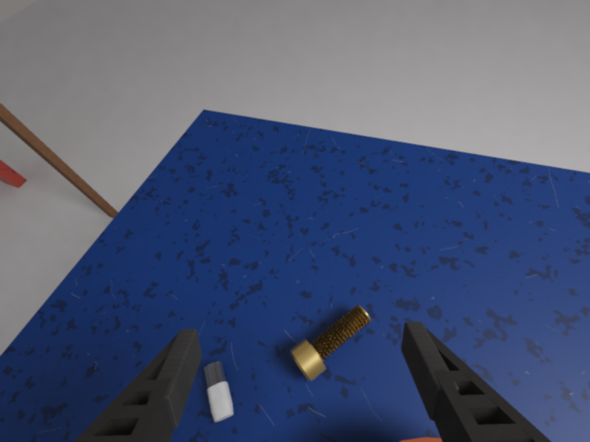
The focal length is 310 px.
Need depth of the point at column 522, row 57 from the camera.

1770 millimeters.

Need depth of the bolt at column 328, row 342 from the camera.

218 millimeters.

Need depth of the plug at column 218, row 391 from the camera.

216 millimeters.

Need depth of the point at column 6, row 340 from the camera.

1262 millimeters.

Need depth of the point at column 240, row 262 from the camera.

283 millimeters.

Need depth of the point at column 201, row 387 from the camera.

230 millimeters.

